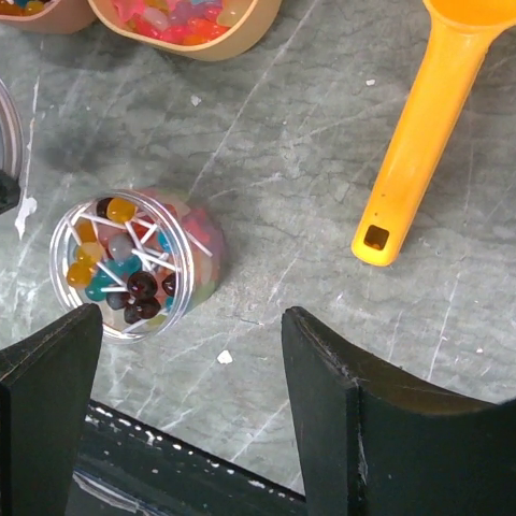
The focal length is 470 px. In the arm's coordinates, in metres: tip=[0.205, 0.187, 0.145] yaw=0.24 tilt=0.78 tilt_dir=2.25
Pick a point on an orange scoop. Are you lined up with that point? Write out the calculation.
Orange scoop: pixel (424, 117)
Where the gripper would land, going straight down: (291, 249)
Offset right in the picture ~ 0.065 m
Offset up in the picture ~ 0.068 m
Picture right, in the arm's axes = (cos(yaw), sin(yaw)) = (cos(0.24), sin(0.24)) = (0.971, 0.238)
Picture up, in the arm's axes = (-sin(yaw), cos(yaw)) = (-0.238, 0.971)
Move = offset right * picture right + offset up * picture up = 0.065 * (0.971, 0.238) + 0.068 * (-0.238, 0.971) = (0.047, 0.081) m
Goal = tip + move = (0.205, 0.187) + (0.047, 0.081) = (0.252, 0.268) m
Length of the move = sqrt(0.047**2 + 0.081**2) = 0.094 m
Lined up (within 0.02 m)? 0.094 >= 0.02, so no
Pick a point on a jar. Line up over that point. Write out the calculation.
Jar: pixel (135, 247)
Where the gripper would land, going straight down: (291, 249)
Offset right in the picture ~ -0.070 m
Offset up in the picture ~ 0.006 m
Picture right, in the arm's axes = (cos(yaw), sin(yaw)) = (cos(0.24), sin(0.24)) = (0.971, 0.238)
Picture up, in the arm's axes = (-sin(yaw), cos(yaw)) = (-0.238, 0.971)
Move = offset right * picture right + offset up * picture up = -0.070 * (0.971, 0.238) + 0.006 * (-0.238, 0.971) = (-0.069, -0.011) m
Goal = tip + move = (0.205, 0.187) + (-0.069, -0.011) = (0.136, 0.176) m
Length of the move = sqrt((-0.069)**2 + (-0.011)**2) = 0.070 m
Lined up before moving (within 0.02 m)? 0.070 >= 0.02, so no
